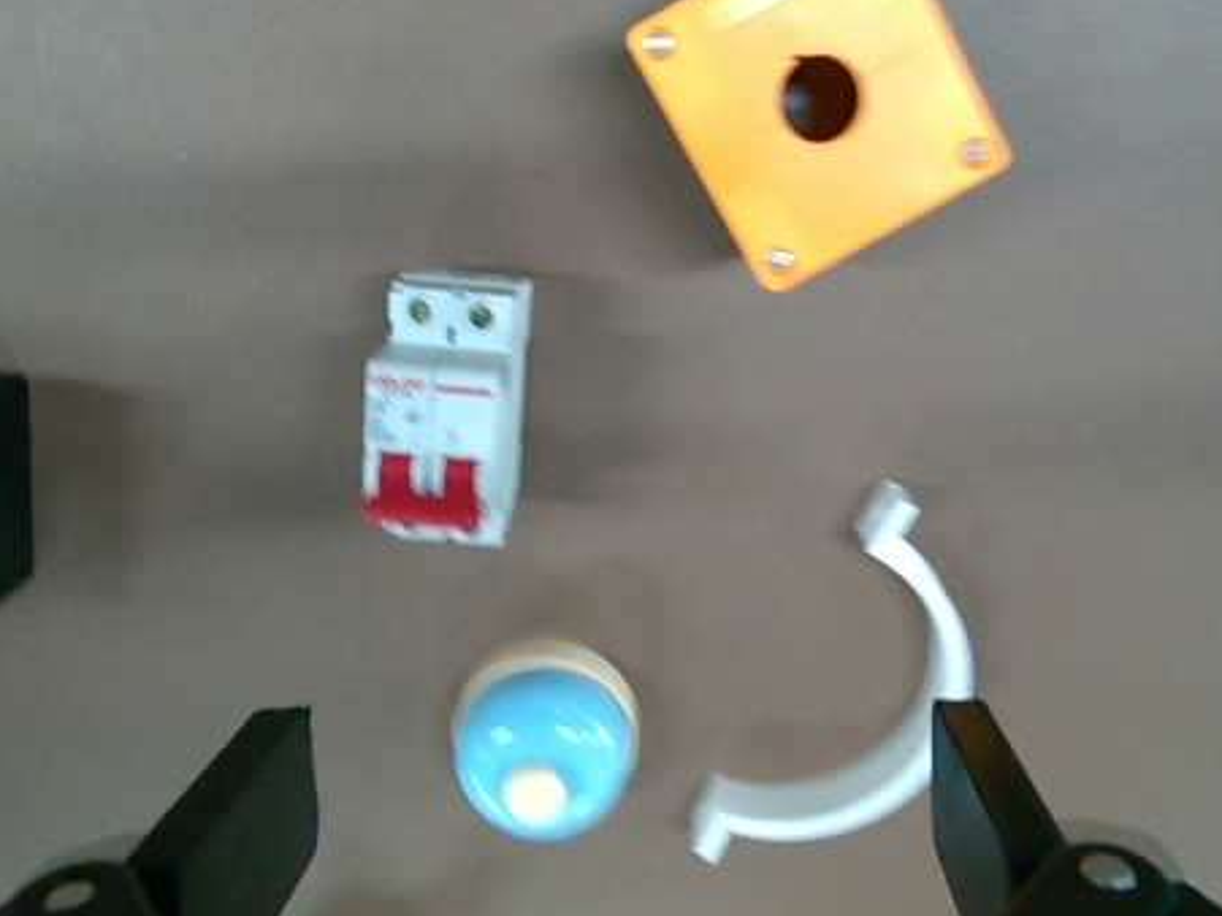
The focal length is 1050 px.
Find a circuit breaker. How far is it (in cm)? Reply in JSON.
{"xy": [443, 459], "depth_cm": 28.7}
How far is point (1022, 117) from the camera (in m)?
0.333
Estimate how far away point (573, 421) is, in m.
0.354
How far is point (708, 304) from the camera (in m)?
0.346
